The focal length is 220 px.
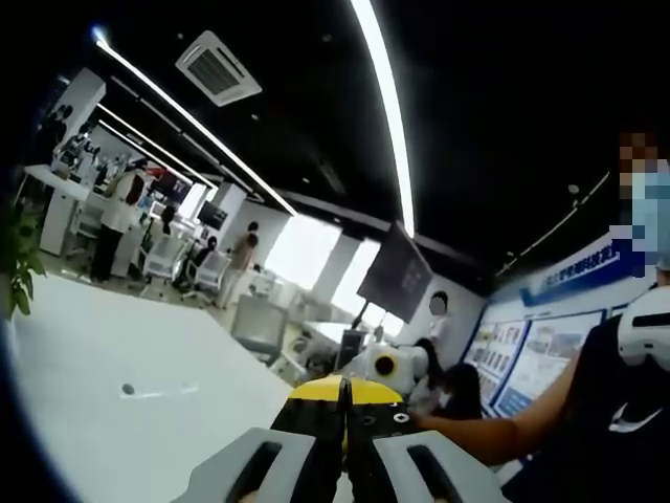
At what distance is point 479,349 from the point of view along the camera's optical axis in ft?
10.031

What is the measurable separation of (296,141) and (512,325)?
4140mm

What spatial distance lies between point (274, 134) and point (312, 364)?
3400 mm

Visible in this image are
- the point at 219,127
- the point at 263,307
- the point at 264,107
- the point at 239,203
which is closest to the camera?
the point at 263,307

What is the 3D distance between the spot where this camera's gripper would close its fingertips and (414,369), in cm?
15.1

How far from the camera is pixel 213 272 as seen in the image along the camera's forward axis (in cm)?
289.6

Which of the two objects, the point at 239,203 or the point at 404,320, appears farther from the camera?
the point at 239,203

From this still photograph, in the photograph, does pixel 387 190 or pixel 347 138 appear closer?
pixel 347 138

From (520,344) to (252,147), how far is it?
5.288 m

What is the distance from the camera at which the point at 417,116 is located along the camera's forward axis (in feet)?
5.481

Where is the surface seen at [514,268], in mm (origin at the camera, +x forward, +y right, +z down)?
(2953, 2826, -92)

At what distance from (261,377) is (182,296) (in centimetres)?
280.3

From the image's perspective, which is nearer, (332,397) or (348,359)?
(332,397)

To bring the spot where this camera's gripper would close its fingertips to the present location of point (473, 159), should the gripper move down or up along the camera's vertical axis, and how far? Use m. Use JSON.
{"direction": "up", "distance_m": 1.256}

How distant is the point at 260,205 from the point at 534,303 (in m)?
7.023

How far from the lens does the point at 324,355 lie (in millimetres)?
2298

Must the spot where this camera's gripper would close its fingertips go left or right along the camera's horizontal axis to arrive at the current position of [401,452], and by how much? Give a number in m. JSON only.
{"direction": "right", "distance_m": 0.019}

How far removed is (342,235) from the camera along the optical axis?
557.3 cm

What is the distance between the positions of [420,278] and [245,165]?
163.22 inches

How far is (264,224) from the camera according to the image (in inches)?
237.53

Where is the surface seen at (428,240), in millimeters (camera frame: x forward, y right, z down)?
(3885, 1519, -624)

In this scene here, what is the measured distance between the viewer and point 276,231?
587.4 cm

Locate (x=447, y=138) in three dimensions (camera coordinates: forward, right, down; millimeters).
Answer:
(1763, 1017, -1364)

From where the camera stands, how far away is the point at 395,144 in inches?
63.00

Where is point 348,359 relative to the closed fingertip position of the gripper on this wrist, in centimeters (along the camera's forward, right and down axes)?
(94.9, 1.0, 38.5)

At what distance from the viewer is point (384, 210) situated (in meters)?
4.128

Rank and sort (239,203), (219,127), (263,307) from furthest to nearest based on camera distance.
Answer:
(239,203) → (219,127) → (263,307)
